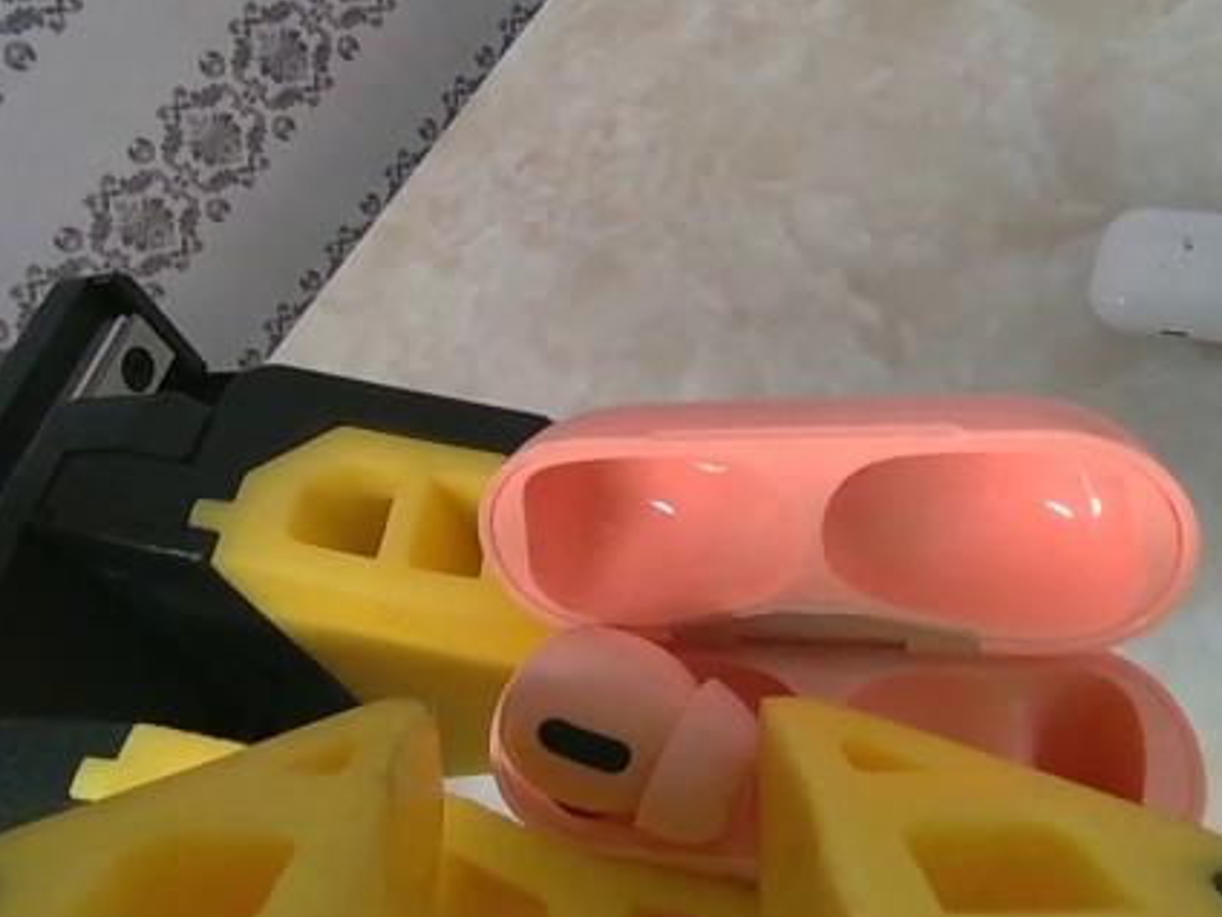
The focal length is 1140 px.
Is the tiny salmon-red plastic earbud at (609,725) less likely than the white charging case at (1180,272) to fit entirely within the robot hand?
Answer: no
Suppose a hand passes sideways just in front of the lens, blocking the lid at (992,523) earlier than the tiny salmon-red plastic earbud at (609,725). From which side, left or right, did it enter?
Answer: right
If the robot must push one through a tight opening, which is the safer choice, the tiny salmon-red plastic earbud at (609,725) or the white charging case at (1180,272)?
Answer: the tiny salmon-red plastic earbud
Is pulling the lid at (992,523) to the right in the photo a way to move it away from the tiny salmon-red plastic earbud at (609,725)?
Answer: yes
